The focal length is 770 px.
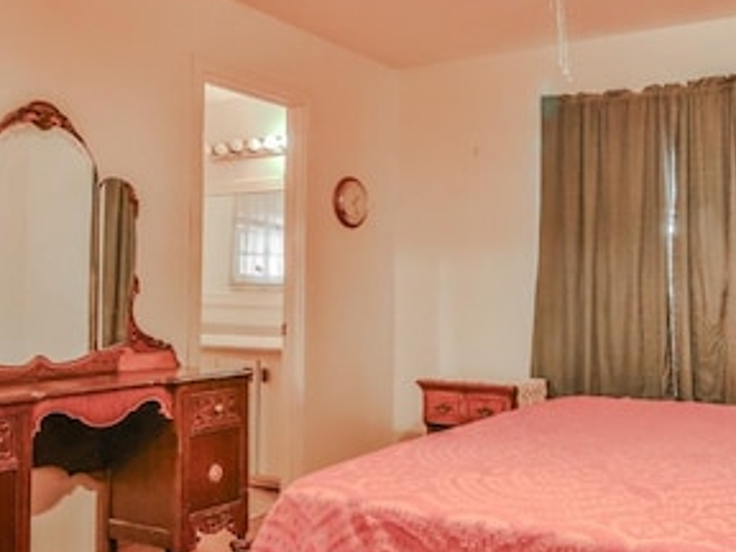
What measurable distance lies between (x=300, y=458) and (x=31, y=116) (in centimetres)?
204

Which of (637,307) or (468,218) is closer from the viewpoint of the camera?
(637,307)

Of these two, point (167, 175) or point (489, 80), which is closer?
point (167, 175)

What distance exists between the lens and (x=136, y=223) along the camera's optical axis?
11.2 ft

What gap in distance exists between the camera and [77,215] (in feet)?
10.5

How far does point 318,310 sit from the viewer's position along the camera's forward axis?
4.25 m

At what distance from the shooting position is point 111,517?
331cm

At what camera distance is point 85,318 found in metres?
3.21

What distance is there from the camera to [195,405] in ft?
10.1

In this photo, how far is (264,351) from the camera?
14.7 ft

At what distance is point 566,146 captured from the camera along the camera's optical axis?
3.97 m

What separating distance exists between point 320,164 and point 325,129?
0.21 m

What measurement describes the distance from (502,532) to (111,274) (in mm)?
2119

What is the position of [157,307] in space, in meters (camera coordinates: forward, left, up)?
(3.47, 0.85, -0.13)

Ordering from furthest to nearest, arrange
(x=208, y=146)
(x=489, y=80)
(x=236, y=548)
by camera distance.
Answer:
(x=208, y=146)
(x=489, y=80)
(x=236, y=548)

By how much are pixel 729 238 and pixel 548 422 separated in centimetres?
135

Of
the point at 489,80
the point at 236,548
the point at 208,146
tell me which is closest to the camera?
the point at 236,548

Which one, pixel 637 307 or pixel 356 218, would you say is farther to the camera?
pixel 356 218

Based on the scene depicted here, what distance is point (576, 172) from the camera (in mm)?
3934

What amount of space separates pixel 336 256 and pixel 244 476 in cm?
148

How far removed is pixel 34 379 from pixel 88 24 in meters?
1.36

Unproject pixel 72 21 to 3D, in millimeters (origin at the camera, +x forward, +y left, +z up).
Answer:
(3202, 1084, 969)

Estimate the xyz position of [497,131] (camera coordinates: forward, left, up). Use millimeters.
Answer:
(4408, -763, 840)
